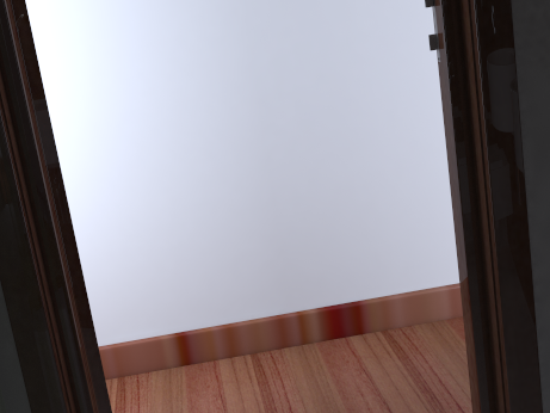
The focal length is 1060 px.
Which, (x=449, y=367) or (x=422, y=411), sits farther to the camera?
(x=449, y=367)

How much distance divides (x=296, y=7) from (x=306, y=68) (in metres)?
0.18

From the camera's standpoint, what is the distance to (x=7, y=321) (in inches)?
67.0

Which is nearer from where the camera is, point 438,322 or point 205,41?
point 205,41

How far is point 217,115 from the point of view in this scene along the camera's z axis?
3263mm

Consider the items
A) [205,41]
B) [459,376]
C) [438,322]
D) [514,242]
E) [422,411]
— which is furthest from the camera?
[438,322]

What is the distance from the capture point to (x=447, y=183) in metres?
3.39

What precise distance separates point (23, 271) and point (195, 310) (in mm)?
1714

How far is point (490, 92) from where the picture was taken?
5.62 ft

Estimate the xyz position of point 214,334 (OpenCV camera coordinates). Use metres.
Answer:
(-0.20, 0.41, 3.38)

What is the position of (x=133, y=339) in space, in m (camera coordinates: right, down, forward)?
(-0.46, 0.43, 3.37)

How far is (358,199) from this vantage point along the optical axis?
3365 millimetres

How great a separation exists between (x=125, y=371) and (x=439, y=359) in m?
1.00

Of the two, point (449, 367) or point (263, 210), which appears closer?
point (449, 367)

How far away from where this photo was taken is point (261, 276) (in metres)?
3.38

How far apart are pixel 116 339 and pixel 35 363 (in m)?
1.66

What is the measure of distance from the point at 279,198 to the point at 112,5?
0.77 metres

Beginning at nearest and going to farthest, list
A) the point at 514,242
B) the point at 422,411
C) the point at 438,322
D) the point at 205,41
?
the point at 514,242 < the point at 422,411 < the point at 205,41 < the point at 438,322

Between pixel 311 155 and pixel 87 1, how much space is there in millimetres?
811

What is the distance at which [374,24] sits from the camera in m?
3.26

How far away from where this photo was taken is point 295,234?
336cm

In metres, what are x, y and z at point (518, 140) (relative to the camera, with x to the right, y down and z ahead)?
(0.39, -0.11, 1.73)

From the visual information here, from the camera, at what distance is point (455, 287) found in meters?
3.43
